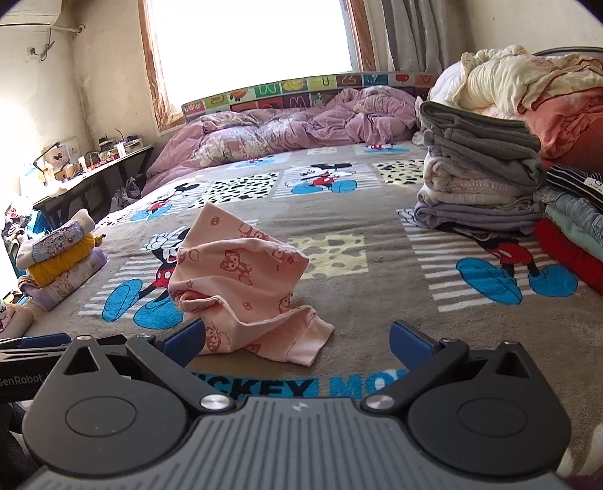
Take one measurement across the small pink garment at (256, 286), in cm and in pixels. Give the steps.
True size ≈ 15.5 cm
Endpoints: (222, 352), (280, 242)
Size in pixels = sqrt((280 - 222)^2 + (352 - 242)^2) = 124 px
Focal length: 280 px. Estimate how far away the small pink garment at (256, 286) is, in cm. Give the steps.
Depth = focal length * true size / size in pixels = 280 * 15.5 / 124 = 35.0 cm
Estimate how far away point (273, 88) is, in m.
1.57
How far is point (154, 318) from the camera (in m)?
0.38
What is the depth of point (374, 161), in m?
0.98
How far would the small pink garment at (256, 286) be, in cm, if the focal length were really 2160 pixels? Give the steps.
Depth = focal length * true size / size in pixels = 2160 * 15.5 / 124 = 270.0 cm
